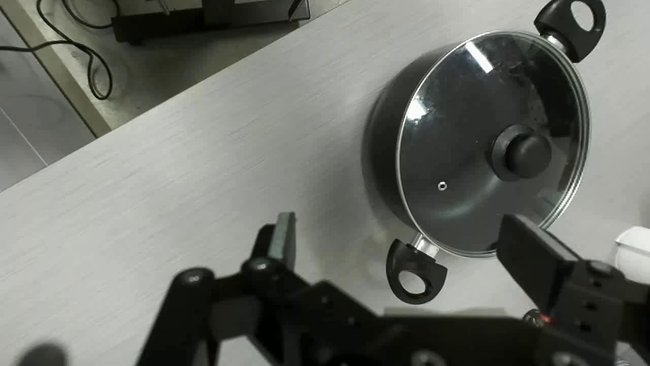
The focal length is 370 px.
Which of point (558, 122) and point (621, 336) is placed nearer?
point (621, 336)

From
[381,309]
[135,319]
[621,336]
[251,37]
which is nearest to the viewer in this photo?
[621,336]

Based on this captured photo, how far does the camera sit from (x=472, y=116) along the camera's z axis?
1.400 ft

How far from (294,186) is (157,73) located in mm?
1020

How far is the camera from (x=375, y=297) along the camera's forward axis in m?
0.57

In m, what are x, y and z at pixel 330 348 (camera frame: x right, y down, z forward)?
(0.001, 0.037, 0.084)

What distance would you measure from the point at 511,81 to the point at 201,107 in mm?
374

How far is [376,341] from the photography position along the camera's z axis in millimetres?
80

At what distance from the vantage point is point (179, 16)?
121.0 centimetres

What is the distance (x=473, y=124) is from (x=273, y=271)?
378 mm

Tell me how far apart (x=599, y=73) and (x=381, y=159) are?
41.8 centimetres

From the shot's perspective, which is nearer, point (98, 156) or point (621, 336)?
point (621, 336)

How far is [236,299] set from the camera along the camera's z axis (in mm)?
109

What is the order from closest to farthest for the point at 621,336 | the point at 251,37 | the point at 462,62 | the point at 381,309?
the point at 621,336 < the point at 462,62 < the point at 381,309 < the point at 251,37

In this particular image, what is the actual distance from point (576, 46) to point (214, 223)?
500 millimetres

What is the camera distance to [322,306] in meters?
0.09

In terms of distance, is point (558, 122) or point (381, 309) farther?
point (381, 309)

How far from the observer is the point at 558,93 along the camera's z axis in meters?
0.47

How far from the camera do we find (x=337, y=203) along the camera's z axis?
519mm

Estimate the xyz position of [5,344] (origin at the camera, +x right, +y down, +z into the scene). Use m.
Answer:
(-0.383, 0.190, 0.445)

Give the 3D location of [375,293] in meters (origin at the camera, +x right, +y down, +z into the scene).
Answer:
(0.074, 0.166, 0.567)

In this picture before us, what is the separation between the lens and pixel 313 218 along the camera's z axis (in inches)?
20.25

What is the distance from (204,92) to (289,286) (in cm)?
39.0
